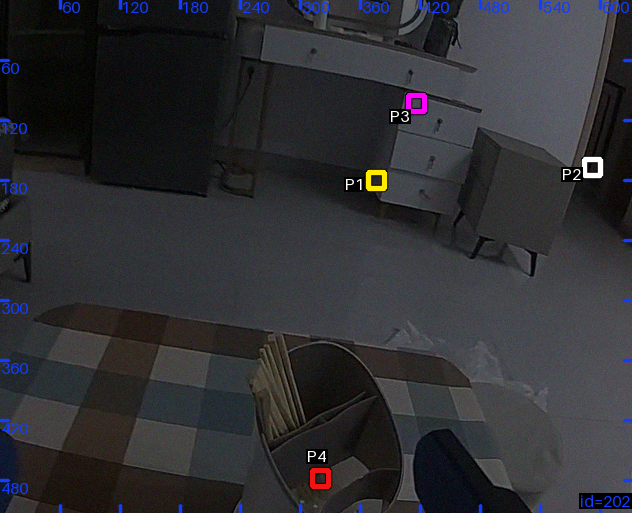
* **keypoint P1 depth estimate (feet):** 7.2
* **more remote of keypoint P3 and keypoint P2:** keypoint P2
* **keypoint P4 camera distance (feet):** 1.2
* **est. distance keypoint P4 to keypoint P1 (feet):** 6.3
